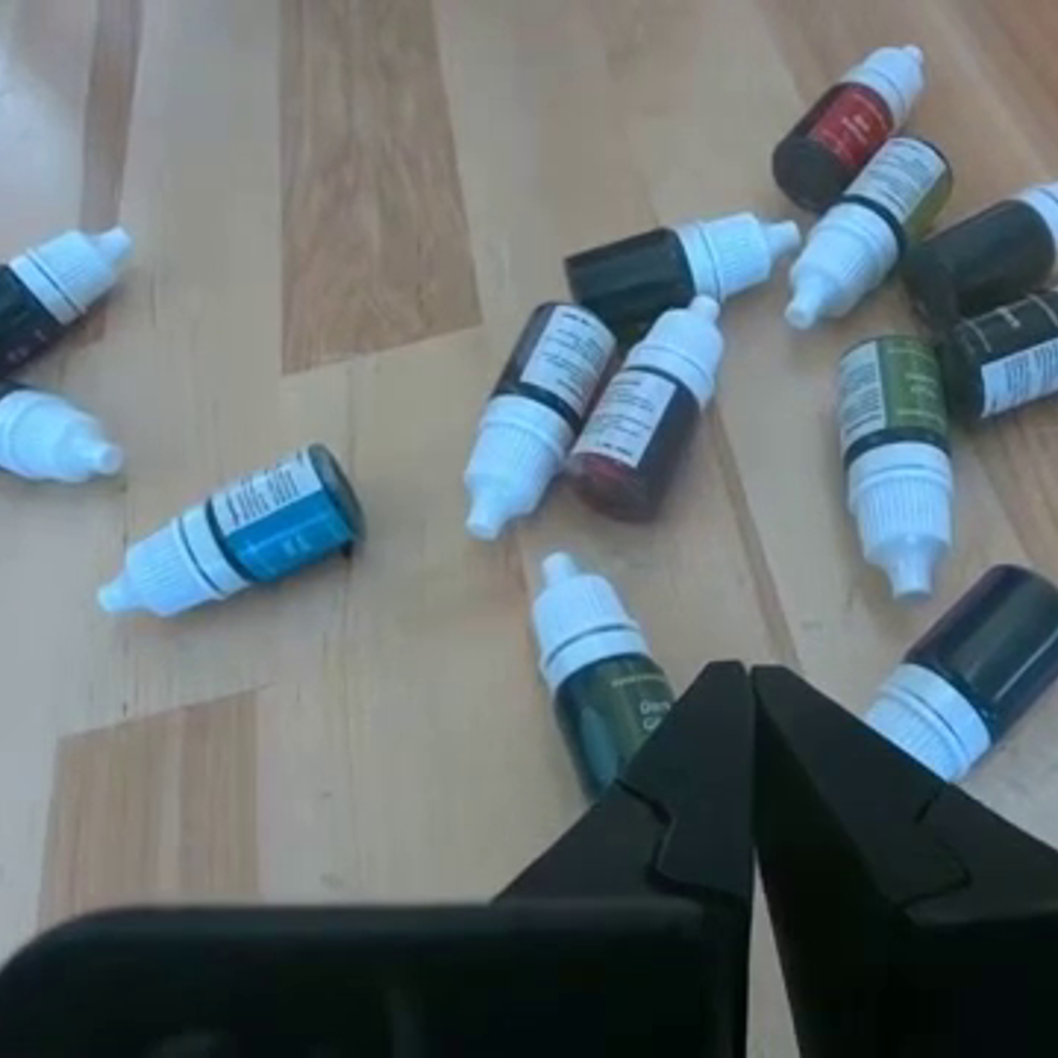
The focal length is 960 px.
How much is the width of the small vial near (283, 518)?
A. 0.032 m B. 0.017 m

B

Compute the real length of the small vial near (283, 518).
A. 0.032 m B. 0.050 m

B

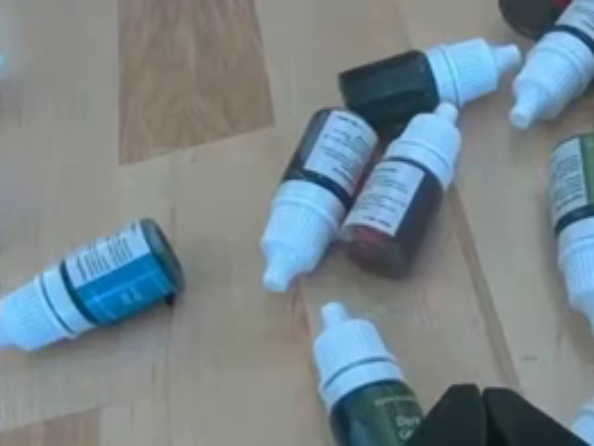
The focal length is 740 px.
How much is the width of the dark vial near (385, 228)?
A. 0.018 m B. 0.053 m C. 0.031 m

A

